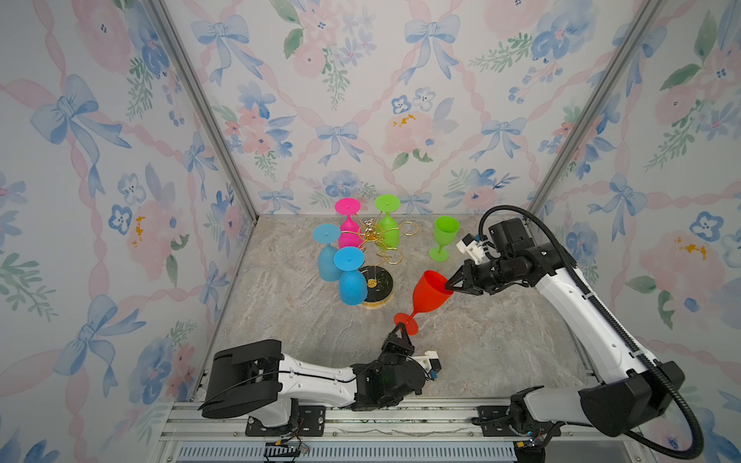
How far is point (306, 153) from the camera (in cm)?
104.2
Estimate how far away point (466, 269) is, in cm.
67.6
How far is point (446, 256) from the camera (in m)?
1.111
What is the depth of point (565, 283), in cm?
48.5
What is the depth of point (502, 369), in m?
0.849
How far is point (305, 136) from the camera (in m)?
0.989
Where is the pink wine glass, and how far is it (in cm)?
(351, 234), 77.5 cm
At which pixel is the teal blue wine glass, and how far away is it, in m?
(327, 234), 0.773 m
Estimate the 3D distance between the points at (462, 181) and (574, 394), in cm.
81.7
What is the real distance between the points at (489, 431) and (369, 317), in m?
0.450
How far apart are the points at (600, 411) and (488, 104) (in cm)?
84.7
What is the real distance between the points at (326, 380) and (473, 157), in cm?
90.3
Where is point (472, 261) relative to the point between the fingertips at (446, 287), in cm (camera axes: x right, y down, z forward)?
4.3, -6.8, -7.0
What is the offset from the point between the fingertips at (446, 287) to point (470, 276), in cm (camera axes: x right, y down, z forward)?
2.9, -3.8, -9.6
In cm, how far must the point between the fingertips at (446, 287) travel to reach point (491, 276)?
13.5
